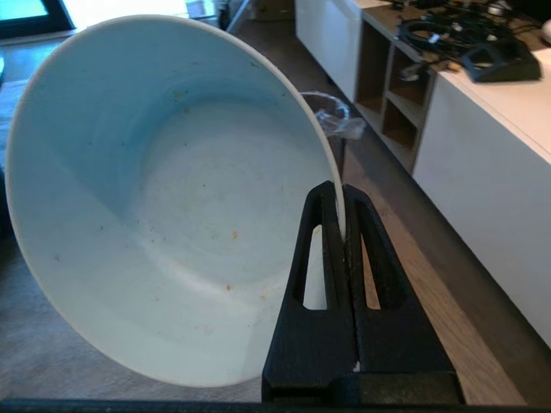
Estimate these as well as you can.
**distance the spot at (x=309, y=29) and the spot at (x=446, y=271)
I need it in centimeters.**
Around 113.3 cm.

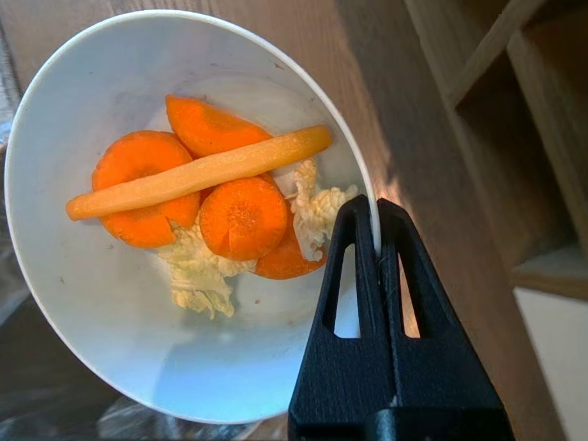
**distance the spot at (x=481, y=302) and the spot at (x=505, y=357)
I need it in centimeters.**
Around 7.5 cm.

